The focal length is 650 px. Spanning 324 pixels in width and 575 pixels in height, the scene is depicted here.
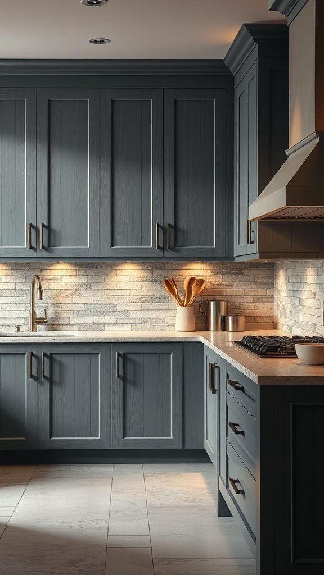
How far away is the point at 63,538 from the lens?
3.08 metres

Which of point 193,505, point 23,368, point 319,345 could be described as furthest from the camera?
point 23,368

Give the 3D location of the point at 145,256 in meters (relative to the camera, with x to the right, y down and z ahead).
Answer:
(-0.11, -0.21, 4.46)

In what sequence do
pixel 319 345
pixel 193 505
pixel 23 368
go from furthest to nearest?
pixel 23 368
pixel 193 505
pixel 319 345

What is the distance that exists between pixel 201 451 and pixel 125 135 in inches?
86.6

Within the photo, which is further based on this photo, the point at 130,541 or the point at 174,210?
the point at 174,210

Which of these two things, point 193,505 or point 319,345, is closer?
point 319,345

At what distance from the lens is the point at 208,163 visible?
443 cm

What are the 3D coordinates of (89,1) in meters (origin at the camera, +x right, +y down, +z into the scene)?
(-0.37, -1.46, 3.34)

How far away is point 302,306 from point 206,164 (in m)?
1.18

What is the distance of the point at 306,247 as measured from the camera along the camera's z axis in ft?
11.7

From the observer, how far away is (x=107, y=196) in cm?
442

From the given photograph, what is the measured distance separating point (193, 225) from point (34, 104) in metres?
1.35

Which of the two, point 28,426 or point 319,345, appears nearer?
point 319,345

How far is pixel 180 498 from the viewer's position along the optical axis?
12.1ft

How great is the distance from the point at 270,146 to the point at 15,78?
1.85 m

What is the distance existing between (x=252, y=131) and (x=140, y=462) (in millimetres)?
2278

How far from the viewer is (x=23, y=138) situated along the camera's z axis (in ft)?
14.5

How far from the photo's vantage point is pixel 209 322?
4699 mm

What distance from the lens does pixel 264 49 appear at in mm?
3717

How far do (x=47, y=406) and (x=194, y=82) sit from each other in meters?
2.38

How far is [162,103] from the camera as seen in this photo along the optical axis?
4418 millimetres

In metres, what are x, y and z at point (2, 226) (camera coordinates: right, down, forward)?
(-1.08, -0.41, 4.43)
